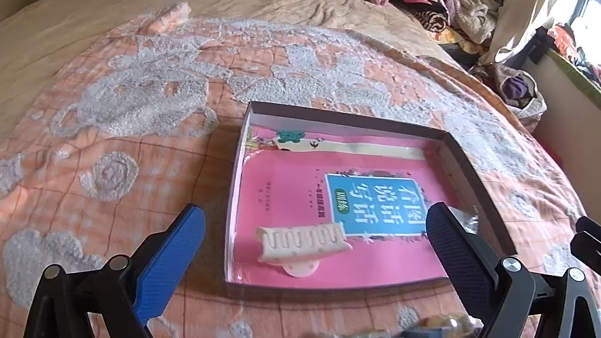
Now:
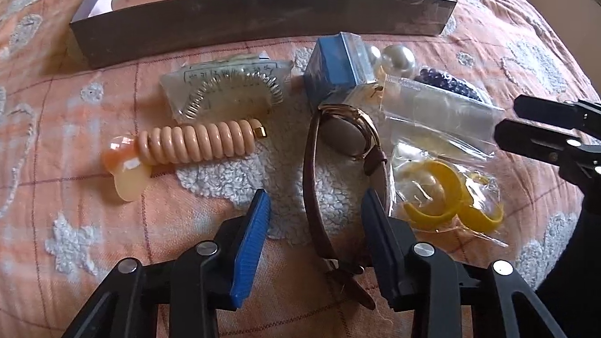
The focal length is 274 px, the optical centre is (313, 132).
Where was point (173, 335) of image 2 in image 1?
on the gripper
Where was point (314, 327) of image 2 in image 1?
out of view
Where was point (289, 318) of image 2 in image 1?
out of view
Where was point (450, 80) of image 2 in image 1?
hidden
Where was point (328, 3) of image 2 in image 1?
[432, 282]
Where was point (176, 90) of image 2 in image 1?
out of view
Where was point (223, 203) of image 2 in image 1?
out of view
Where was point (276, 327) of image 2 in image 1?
out of view
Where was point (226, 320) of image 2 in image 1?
out of view
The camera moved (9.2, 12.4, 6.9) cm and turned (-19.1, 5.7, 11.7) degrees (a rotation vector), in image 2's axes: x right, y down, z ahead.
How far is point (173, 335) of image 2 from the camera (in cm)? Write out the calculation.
Match in image 1: it moves with the camera, so can't triangulate
Estimated depth: about 4.3 cm
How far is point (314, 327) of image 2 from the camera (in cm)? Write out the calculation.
Match in image 1: out of view, so can't triangulate
Estimated depth: about 9.5 cm
